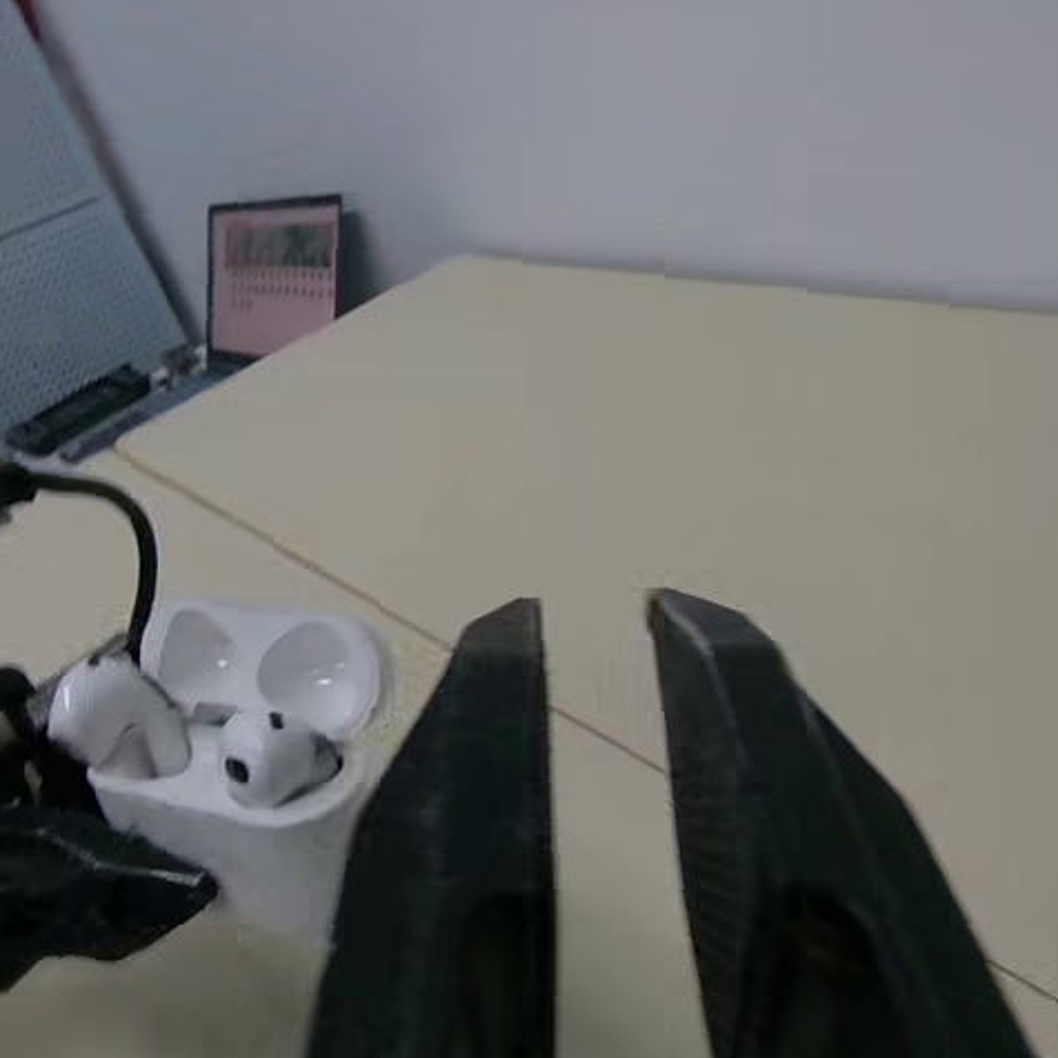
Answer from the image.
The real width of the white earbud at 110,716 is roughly 17 millimeters.
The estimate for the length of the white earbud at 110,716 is 26 millimeters.
